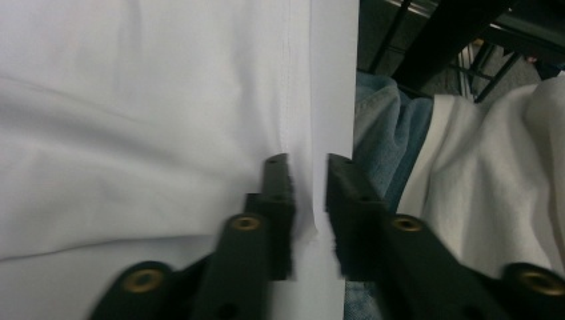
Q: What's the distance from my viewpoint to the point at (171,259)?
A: 90 mm
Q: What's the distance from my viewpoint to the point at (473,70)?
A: 1249 mm
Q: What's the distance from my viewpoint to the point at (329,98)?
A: 141 mm
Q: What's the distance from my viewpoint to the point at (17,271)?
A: 91 mm
